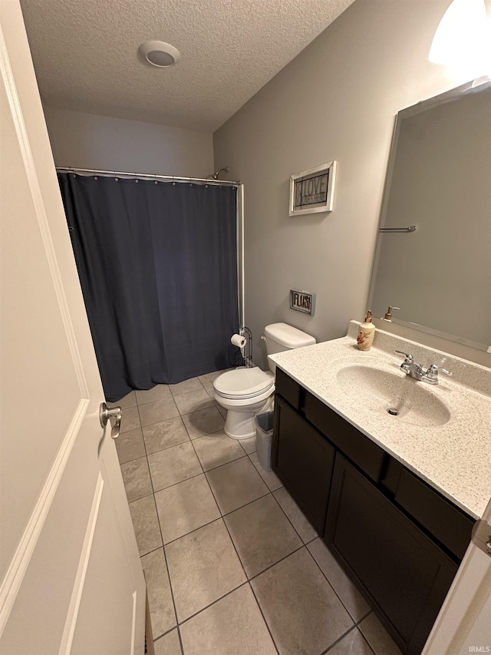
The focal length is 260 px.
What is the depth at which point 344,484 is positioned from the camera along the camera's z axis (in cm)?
101

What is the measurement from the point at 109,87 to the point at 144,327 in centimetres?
169

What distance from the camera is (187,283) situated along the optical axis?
241cm

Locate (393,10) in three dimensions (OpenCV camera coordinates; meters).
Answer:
(0.60, -1.28, 1.06)

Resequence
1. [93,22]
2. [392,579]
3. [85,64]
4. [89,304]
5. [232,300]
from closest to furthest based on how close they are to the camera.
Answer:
1. [392,579]
2. [93,22]
3. [85,64]
4. [89,304]
5. [232,300]

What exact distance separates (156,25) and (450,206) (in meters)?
1.57

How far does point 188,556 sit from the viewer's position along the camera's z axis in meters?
1.21

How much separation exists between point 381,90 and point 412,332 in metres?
1.08

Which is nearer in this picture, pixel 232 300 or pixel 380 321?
pixel 380 321

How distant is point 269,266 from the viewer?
2107 millimetres

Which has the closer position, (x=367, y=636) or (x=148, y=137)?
(x=367, y=636)

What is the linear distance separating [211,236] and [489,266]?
197 centimetres

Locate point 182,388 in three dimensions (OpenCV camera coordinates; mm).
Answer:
(-603, 577, 2492)

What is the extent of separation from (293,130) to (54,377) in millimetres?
1861

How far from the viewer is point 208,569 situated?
1165 millimetres

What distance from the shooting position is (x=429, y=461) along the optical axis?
0.73 metres

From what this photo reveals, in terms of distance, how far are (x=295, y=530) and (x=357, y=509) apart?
511 mm

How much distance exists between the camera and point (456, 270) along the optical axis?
103cm

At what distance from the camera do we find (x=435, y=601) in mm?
736

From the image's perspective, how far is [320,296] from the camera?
1651 mm

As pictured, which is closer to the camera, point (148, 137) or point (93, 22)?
point (93, 22)

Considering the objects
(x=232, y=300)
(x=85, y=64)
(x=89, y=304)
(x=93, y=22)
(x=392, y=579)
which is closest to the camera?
(x=392, y=579)

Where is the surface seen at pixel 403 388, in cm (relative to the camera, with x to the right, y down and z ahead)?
(67, 26, 111)
